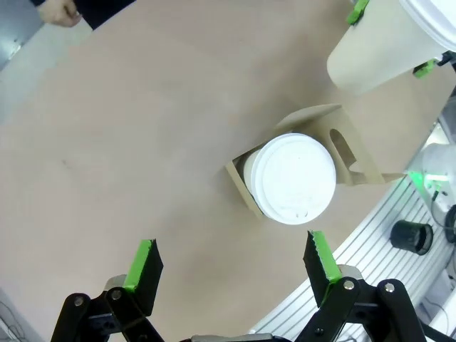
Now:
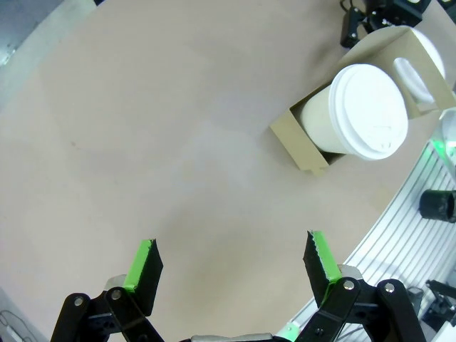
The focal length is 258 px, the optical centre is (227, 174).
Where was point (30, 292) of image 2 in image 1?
[22, 288]
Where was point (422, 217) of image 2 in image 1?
[393, 246]
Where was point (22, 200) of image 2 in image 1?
[19, 208]
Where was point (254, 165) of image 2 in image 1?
[221, 196]
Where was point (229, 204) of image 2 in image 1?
[197, 228]
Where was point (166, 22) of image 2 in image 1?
[153, 56]
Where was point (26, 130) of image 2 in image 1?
[24, 146]
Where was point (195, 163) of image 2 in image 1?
[169, 191]
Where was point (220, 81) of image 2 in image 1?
[197, 117]
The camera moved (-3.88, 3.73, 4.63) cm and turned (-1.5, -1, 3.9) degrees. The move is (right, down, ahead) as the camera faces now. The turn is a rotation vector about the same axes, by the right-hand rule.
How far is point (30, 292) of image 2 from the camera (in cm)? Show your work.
Match in image 1: (22, 288)
Lens distortion: too large to triangulate
Depth ≈ 32.7 cm
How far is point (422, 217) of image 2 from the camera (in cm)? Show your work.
Match in image 1: (393, 246)
Lens distortion: too large to triangulate
Depth ≈ 55.7 cm
